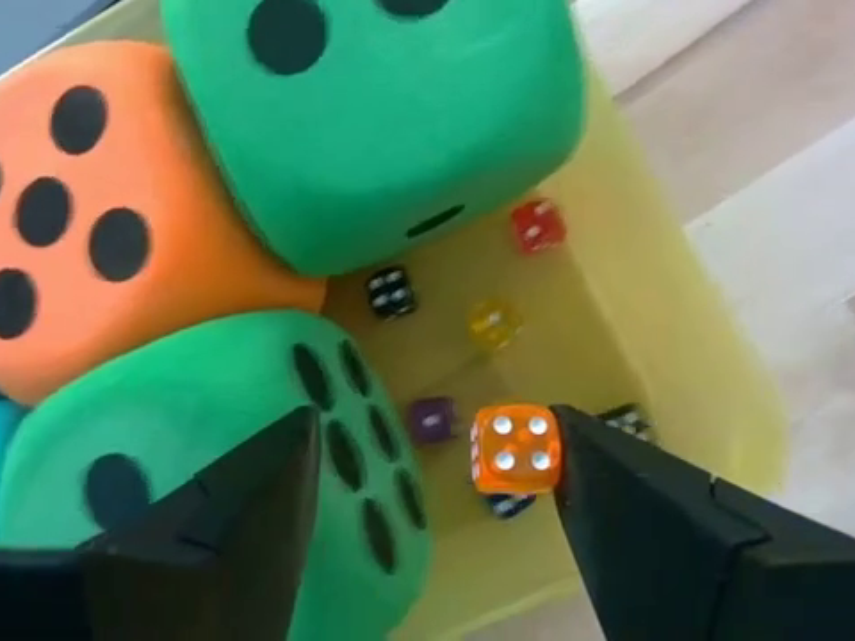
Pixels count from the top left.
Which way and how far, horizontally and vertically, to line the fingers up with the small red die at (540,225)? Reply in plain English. Needs 0.04 metres right and 0.02 metres up to point at the small red die at (540,225).
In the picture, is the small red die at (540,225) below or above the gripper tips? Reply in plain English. The small red die at (540,225) appears above the gripper tips in the picture.
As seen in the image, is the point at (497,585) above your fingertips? No.
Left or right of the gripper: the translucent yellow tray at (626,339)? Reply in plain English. Right, no doubt.
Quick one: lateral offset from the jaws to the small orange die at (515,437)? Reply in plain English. Close to 0.01 metres right.
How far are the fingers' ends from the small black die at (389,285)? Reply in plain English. I estimate 0.09 metres.
